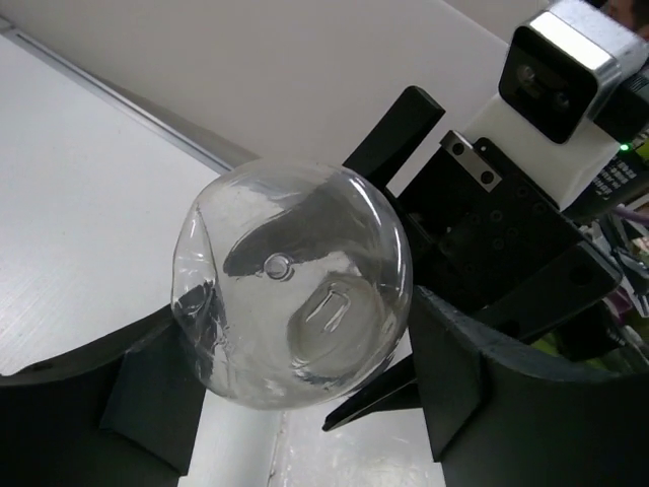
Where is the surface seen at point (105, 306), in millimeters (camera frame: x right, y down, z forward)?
(-277, 72, 493)

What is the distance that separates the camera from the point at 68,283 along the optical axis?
48.2 cm

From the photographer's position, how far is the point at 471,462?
0.086 metres

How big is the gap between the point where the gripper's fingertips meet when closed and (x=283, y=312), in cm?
3.1

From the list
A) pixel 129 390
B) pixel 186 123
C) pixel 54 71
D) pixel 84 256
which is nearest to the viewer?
pixel 129 390

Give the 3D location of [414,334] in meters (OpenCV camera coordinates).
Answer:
(0.030, 0.030, 0.138)

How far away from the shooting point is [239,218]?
0.402ft

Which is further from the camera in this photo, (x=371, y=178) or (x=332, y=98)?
(x=332, y=98)

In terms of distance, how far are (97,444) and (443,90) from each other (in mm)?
759

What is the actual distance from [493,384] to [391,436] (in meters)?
0.634

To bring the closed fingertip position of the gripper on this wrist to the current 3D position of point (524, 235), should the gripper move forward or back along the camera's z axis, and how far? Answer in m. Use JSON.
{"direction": "forward", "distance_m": 0.025}

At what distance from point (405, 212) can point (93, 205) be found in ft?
1.698

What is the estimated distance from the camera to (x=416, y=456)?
645 mm

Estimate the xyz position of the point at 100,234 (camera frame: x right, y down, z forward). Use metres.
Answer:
(-0.313, -0.020, 0.544)

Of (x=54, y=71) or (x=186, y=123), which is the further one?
(x=186, y=123)

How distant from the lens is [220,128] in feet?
2.595

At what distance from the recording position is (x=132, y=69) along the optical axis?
735 mm

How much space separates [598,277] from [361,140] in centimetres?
67.1

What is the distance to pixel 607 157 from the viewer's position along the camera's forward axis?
16.7 cm

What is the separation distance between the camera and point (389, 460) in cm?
61.1

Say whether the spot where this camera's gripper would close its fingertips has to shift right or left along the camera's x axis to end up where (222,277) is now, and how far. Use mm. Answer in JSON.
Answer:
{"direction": "left", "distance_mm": 26}

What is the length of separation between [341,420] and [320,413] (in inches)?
18.52

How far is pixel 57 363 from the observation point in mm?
77

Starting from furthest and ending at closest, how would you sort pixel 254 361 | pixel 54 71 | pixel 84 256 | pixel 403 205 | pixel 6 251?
pixel 54 71
pixel 84 256
pixel 6 251
pixel 403 205
pixel 254 361

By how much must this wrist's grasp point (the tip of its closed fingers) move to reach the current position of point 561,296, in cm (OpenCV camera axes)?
(9.7, 0.2, 0.3)

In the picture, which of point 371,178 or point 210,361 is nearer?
point 210,361
